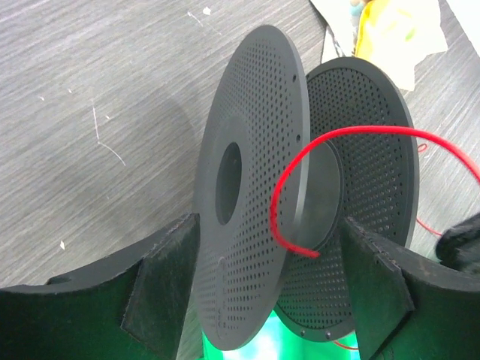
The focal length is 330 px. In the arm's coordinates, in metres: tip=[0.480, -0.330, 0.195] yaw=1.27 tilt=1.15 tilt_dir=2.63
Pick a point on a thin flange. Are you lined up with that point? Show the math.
Thin flange: at (354, 94)
Going straight down, the gripper lands at: (268, 221)
Gap right in the image ≈ 0.062 m
Gap up in the image ≈ 0.083 m
Image right, in the arm's axes = (cos(yaw), sin(yaw)) = (cos(1.27), sin(1.27)) = (0.296, 0.955)
Image up, in the arm's axes = (-sin(yaw), cos(yaw)) = (-0.955, 0.296)
Move = gap right × image right + gap up × image up = 0.062 × (0.296, 0.955) + 0.083 × (-0.955, 0.296) = (-0.061, 0.084) m
Target = tip + move = (0.480, -0.330) + (-0.061, 0.084) = (0.419, -0.246) m
Distance to move = √((-0.061)² + 0.084²) = 0.104 m
Lined up (within 0.02 m)? 0.104 ≥ 0.02, so no
